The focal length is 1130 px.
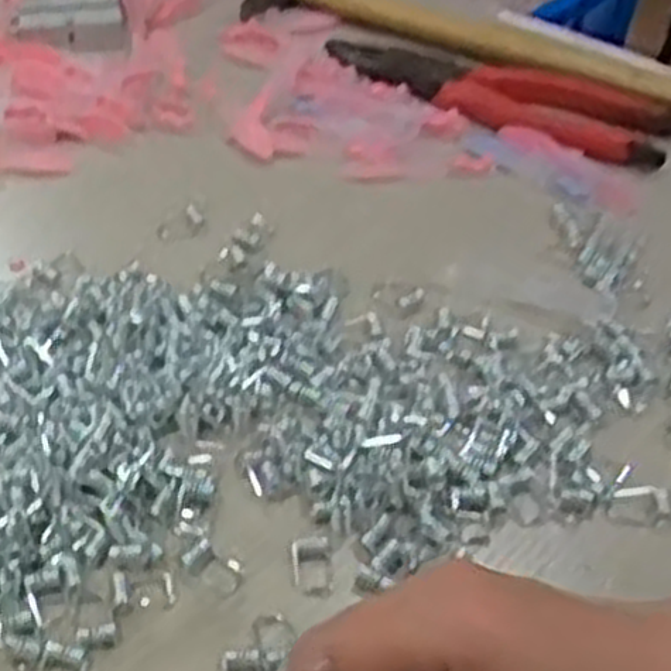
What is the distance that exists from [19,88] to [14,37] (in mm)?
63

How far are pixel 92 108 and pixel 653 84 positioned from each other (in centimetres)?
29.0

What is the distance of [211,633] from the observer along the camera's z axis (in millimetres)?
379

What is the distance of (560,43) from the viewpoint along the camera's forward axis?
0.67m

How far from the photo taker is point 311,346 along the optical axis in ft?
1.58

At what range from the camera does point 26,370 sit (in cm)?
45.2

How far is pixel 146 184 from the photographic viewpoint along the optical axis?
0.57 m

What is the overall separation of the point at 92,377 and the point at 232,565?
107mm

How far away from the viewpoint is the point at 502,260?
1.737 ft

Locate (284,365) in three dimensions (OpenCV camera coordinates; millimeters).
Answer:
(-21, 12, 468)

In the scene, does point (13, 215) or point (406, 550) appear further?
point (13, 215)

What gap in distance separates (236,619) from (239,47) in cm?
38.2

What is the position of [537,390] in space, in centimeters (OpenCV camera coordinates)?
(8.0, 2.3, 47.3)

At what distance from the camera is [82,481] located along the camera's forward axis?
1.349ft

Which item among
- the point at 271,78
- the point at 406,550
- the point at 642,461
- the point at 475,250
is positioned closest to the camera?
the point at 406,550

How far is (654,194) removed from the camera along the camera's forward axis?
589mm

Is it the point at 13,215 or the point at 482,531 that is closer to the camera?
the point at 482,531

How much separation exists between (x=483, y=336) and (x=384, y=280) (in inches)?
2.15

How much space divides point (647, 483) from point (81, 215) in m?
0.29

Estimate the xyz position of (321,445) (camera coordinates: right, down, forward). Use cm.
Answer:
(-0.6, 4.3, 44.0)

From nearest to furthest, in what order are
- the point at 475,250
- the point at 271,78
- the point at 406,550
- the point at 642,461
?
1. the point at 406,550
2. the point at 642,461
3. the point at 475,250
4. the point at 271,78

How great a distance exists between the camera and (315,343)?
0.48 meters

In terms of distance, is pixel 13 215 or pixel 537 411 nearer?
pixel 537 411
